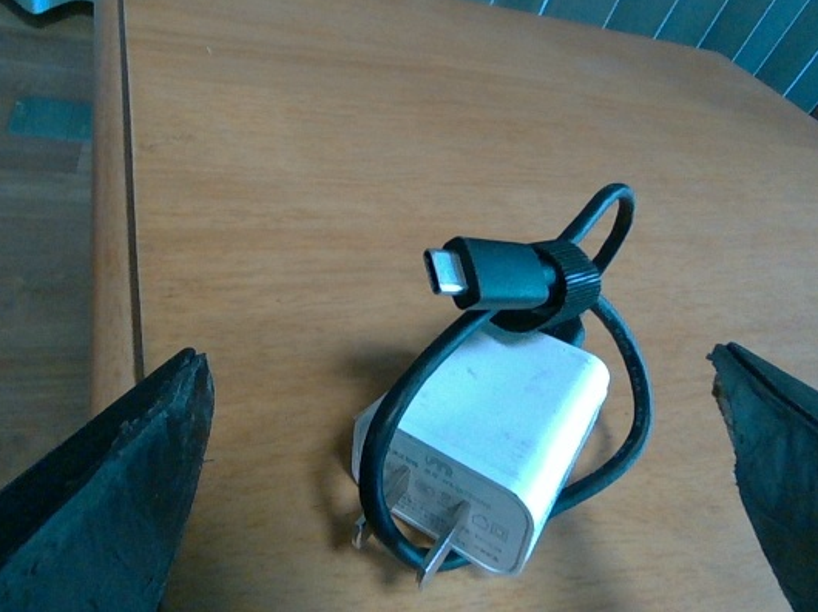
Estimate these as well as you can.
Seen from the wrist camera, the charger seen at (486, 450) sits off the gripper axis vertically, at 3 cm down.
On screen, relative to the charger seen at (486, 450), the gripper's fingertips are higher.
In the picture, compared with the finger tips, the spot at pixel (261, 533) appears lower.
